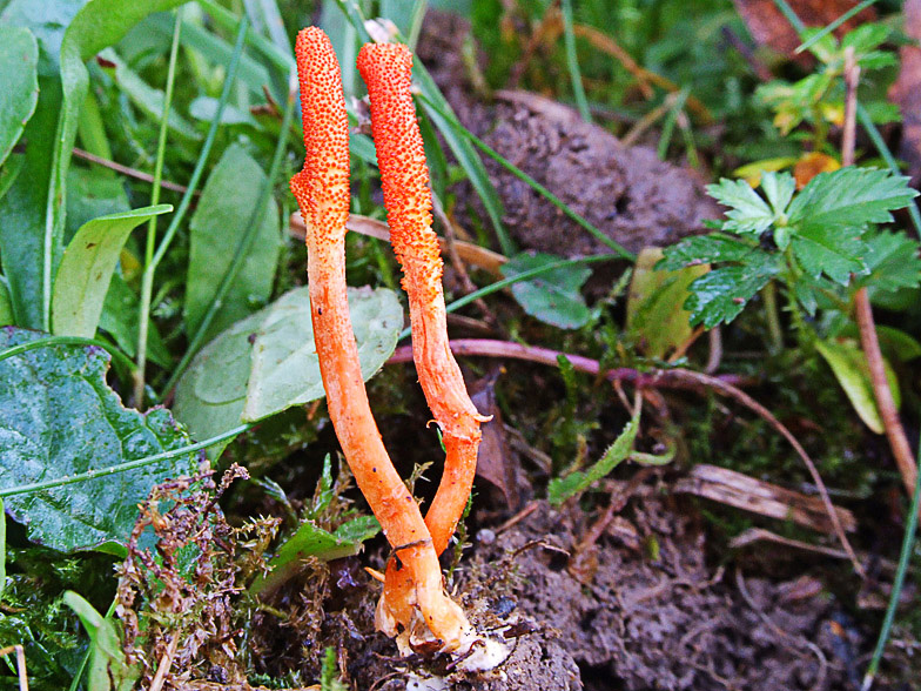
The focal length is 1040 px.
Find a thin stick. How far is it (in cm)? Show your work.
Location: (659, 381)
Edges: (398, 349), (864, 571)
Apparent span = sqrt((864 - 398)**2 + (571 - 349)**2) = 516 px
Real span ~ 5.2 cm
Depth = focal length * real span / apparent span = 1040 * 5.2 / 516 = 10.5 cm
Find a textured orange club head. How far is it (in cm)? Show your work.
Location: (398, 149)
Edges: (380, 44), (438, 276)
Apparent span = sqrt((438 - 380)**2 + (276 - 44)**2) = 239 px
Real span ~ 1.8 cm
Depth = focal length * real span / apparent span = 1040 * 1.8 / 239 = 7.8 cm
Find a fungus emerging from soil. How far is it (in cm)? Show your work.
Location: (343, 356)
Edges: (301, 32), (418, 634)
Apparent span = sqrt((418 - 301)**2 + (634 - 32)**2) = 613 px
Real span ~ 4.6 cm
Depth = focal length * real span / apparent span = 1040 * 4.6 / 613 = 7.8 cm
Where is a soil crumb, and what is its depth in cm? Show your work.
Location: (564, 165)
Edges: (418, 52), (677, 240)
Apparent span = sqrt((677 - 418)**2 + (240 - 52)**2) = 320 px
Real span ~ 3.5 cm
Depth = focal length * real span / apparent span = 1040 * 3.5 / 320 = 11.4 cm
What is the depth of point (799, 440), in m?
0.113
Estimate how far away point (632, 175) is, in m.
0.117
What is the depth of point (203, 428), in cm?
9.1
